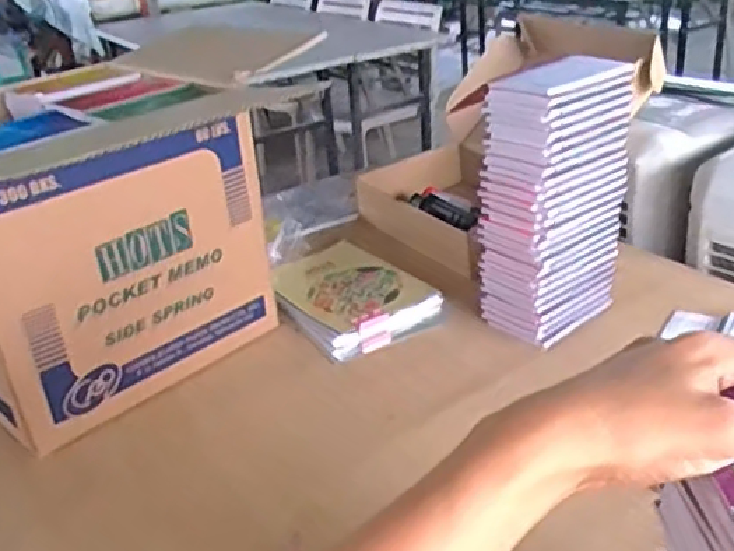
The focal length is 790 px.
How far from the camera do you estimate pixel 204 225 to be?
2.773ft

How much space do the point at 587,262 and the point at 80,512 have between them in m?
0.600

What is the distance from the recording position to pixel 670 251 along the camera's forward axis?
3.703 feet

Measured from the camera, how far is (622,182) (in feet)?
2.858

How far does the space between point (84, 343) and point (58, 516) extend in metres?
0.169

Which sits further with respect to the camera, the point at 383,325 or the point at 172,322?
the point at 383,325

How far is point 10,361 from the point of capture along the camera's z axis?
0.746 meters

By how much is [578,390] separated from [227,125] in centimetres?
60.8

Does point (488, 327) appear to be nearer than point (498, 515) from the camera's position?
No

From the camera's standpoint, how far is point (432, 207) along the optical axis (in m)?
1.094

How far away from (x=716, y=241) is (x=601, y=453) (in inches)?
32.07

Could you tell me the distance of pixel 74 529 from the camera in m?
0.786

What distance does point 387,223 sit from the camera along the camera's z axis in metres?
1.257

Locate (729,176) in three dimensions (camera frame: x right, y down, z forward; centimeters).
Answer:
(45.9, -12.5, 98.6)

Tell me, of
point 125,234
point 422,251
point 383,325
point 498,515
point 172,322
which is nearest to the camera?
point 498,515

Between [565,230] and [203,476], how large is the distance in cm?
46.4

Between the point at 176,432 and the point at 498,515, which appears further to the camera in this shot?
the point at 176,432

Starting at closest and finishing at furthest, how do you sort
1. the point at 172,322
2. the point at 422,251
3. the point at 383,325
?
the point at 172,322, the point at 383,325, the point at 422,251

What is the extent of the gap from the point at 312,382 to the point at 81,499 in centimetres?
26.4

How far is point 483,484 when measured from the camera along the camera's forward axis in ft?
0.941

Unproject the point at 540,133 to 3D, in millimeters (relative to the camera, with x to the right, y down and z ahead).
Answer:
(171, -140, 767)

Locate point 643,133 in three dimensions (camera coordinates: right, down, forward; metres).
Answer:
(0.386, -0.198, 1.083)

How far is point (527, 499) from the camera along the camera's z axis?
28.9 cm
